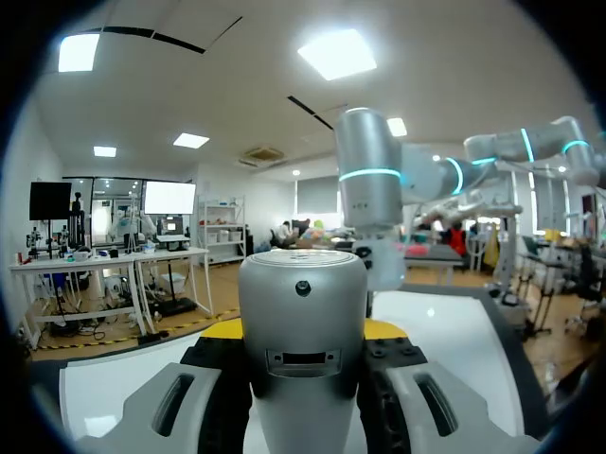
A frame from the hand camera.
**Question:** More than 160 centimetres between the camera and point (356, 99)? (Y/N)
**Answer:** Y

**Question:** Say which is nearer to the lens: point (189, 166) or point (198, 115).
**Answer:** point (198, 115)

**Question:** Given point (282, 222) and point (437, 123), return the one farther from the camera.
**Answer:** point (282, 222)

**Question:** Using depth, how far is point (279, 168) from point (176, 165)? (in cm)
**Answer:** 283 centimetres

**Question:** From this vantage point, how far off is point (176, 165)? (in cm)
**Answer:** 421 centimetres

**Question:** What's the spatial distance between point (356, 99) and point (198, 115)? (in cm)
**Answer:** 229 centimetres

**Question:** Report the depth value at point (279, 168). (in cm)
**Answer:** 506 centimetres

